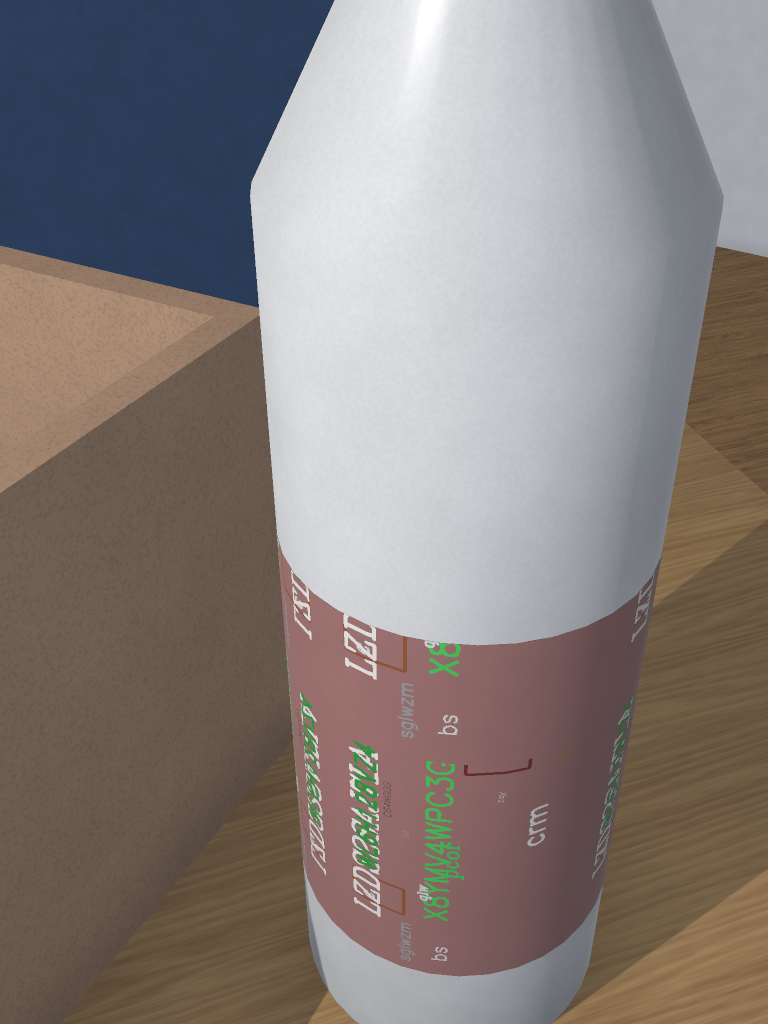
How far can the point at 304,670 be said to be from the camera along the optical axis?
0.249m

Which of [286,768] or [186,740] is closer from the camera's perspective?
[186,740]

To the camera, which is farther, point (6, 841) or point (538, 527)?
point (6, 841)

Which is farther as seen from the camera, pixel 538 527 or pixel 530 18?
pixel 538 527

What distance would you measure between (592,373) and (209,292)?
2.270 meters

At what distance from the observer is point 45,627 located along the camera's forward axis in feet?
0.852

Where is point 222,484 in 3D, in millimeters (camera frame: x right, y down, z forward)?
(-46, -8, 312)

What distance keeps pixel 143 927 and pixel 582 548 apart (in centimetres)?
21.3

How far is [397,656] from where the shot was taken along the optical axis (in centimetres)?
22.2

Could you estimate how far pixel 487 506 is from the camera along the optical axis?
7.74 inches

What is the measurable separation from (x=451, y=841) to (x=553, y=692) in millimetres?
49

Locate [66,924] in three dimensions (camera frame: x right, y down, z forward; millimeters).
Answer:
(-88, 114, 303)

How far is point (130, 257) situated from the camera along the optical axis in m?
2.268

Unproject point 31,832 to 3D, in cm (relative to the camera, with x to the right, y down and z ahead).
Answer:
(-8.9, 8.1, 27.7)

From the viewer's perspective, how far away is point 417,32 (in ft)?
0.556

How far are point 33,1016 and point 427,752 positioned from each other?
5.98 inches

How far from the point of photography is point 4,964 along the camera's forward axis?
28.3 cm

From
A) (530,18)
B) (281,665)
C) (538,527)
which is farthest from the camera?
(281,665)

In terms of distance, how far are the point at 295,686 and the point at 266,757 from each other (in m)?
0.136

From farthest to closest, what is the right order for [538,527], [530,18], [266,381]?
[266,381] → [538,527] → [530,18]

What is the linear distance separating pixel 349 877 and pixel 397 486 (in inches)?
4.91

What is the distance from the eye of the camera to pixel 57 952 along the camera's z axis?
0.303 meters

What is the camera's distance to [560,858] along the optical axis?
0.869 ft
